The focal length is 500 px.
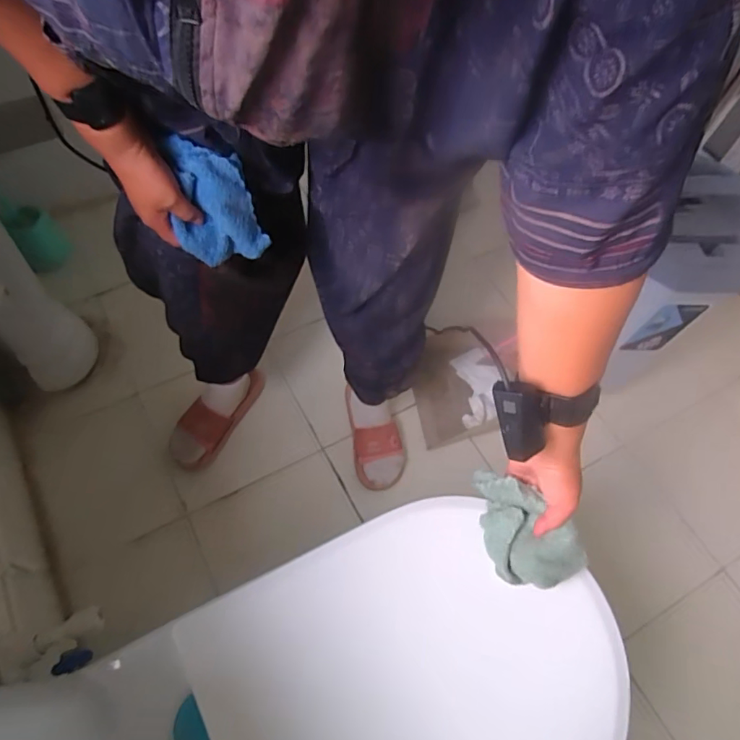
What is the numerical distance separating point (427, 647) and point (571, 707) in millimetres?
153

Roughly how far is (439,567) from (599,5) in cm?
52.6

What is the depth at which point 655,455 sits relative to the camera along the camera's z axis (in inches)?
45.71

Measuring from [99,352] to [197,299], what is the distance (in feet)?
1.915

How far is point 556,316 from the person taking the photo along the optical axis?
0.384 meters

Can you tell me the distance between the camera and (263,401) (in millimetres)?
1133

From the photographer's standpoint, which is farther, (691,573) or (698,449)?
(698,449)

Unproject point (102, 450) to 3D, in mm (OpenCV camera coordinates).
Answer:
(-570, 175, 1043)

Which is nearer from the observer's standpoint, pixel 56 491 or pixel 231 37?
pixel 231 37

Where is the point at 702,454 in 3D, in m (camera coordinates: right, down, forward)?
(0.764, 0.199, 1.157)

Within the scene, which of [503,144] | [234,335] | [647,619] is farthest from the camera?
[647,619]

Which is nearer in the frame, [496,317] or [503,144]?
[503,144]

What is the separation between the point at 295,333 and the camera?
3.923ft

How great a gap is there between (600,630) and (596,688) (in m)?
0.057

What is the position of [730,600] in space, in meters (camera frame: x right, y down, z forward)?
(0.715, 0.463, 0.978)

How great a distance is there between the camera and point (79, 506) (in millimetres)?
986

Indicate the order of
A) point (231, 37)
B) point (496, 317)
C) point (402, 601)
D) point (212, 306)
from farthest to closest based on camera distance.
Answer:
point (496, 317) > point (212, 306) > point (402, 601) > point (231, 37)

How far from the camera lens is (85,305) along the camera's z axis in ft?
3.866

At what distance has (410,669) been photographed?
0.525 meters

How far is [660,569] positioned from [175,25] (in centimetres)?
120.0

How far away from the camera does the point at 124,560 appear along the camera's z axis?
0.932 metres

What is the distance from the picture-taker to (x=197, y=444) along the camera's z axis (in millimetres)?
1013

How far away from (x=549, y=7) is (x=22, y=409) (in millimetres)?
1183
